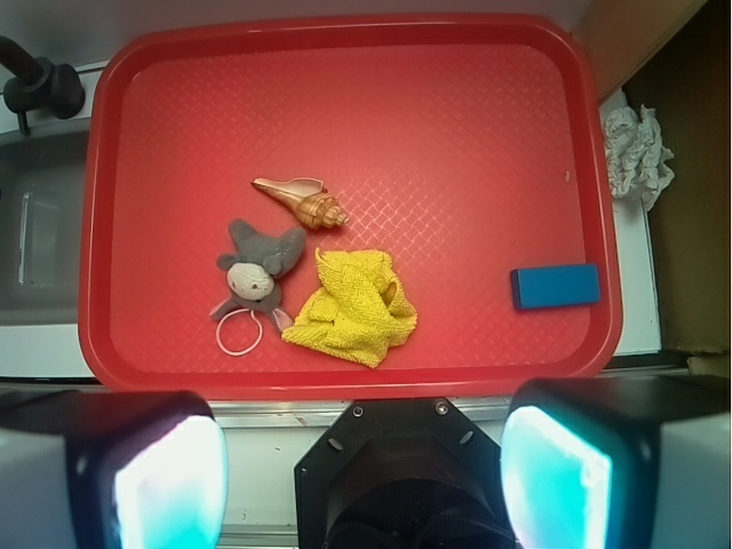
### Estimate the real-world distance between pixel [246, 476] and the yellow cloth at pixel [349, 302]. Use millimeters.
154 millimeters

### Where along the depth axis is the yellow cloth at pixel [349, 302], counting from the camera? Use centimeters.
25.7 centimeters

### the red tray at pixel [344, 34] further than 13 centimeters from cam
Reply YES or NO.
YES

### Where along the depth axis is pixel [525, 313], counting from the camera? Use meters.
0.275 meters

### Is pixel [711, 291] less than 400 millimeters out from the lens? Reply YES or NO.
YES

